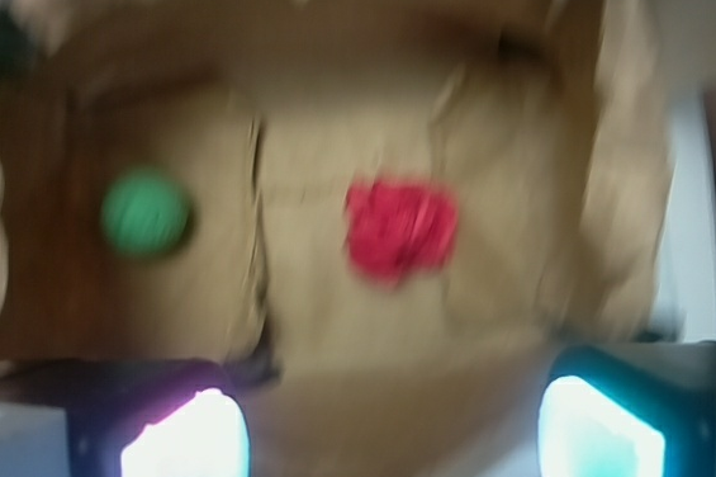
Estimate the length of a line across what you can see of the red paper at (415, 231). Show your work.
Actual size ≈ 5.6 cm
Edges: (347, 231), (455, 231)
Size in pixels = 455 − 347 = 108 px
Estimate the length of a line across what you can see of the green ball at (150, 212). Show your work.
Actual size ≈ 4.2 cm
Edges: (102, 212), (189, 212)
Size in pixels = 189 − 102 = 87 px
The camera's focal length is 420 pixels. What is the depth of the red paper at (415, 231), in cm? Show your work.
Distance from the camera = focal length × actual size / size in pixels = 420 × 5.6 / 108 = 21.8 cm
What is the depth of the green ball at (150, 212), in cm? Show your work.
Distance from the camera = focal length × actual size / size in pixels = 420 × 4.2 / 87 = 20.3 cm
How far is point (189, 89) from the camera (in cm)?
22.9
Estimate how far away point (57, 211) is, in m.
0.21
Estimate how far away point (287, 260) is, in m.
0.24
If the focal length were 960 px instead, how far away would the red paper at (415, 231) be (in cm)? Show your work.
Distance from the camera = focal length × actual size / size in pixels = 960 × 5.6 / 108 = 49.8 cm
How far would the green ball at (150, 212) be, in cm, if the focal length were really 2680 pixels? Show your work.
Distance from the camera = focal length × actual size / size in pixels = 2680 × 4.2 / 87 = 129.4 cm
